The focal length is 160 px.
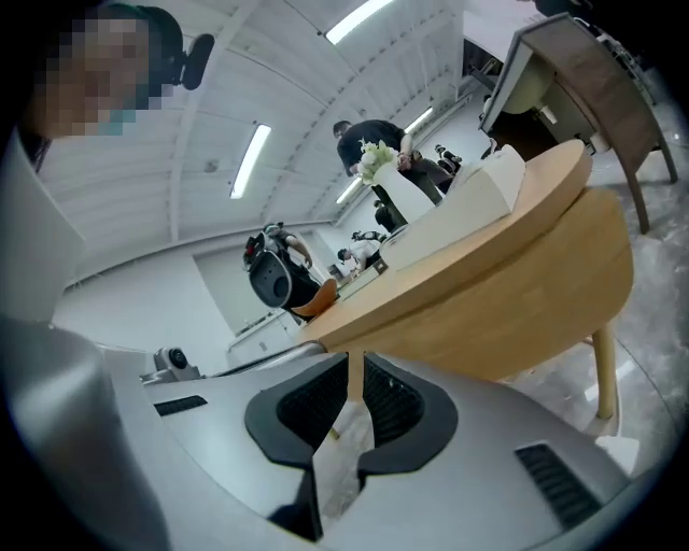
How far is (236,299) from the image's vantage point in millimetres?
2429

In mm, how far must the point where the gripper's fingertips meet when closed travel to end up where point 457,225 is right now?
135

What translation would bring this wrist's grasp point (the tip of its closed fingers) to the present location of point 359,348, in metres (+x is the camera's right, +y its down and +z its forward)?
(0.015, 0.027, 0.060)

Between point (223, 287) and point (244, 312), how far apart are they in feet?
1.887

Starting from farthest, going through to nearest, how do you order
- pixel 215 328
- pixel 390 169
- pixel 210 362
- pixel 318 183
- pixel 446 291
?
pixel 318 183 > pixel 215 328 > pixel 210 362 > pixel 390 169 > pixel 446 291

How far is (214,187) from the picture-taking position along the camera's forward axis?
1891 mm

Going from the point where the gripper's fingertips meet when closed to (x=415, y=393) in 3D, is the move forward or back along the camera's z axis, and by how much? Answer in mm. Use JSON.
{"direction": "back", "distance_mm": 50}

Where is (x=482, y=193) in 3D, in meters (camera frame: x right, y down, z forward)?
(0.092, -0.057, 0.089)

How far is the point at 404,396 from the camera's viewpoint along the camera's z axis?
6.2cm

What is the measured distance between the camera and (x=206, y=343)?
1693 millimetres

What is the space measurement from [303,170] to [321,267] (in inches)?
95.51

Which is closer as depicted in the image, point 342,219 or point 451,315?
point 451,315

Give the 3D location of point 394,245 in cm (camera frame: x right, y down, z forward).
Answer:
(5.6, -3.7, 20.7)

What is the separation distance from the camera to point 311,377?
7.7cm

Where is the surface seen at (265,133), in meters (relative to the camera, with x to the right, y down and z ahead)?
(-1.052, -1.706, 1.470)

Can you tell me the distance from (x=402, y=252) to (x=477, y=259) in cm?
12.0

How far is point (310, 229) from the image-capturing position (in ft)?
15.528

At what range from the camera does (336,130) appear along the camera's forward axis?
1.140 m

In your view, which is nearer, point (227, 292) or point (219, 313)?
point (219, 313)

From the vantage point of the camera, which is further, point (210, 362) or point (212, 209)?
point (212, 209)

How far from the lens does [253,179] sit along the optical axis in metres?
2.320

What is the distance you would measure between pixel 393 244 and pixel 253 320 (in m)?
2.968

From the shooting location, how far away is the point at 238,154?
1.734m

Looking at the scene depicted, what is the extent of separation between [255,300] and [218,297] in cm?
65.5

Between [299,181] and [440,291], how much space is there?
3.835 m

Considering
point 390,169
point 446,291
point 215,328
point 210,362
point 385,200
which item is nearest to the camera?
point 446,291

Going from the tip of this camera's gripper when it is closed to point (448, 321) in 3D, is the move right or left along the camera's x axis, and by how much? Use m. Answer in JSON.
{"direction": "right", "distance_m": 0.079}
